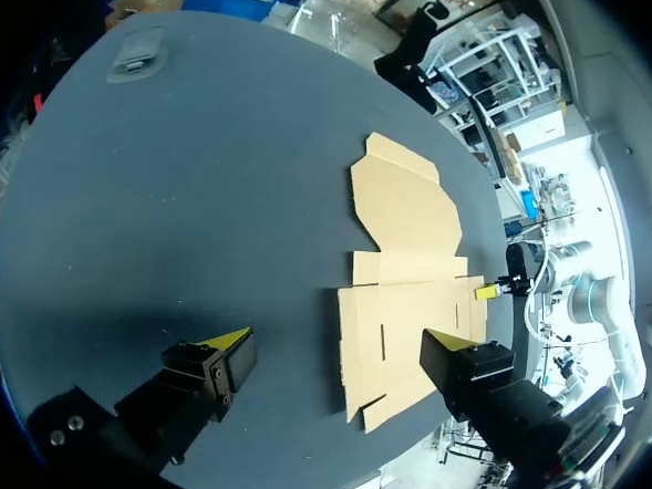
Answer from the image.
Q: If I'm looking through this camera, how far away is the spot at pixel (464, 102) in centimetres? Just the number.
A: 130.1
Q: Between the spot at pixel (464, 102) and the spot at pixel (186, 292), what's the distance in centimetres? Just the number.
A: 197.7
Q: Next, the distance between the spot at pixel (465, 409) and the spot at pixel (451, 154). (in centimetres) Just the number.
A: 59.7
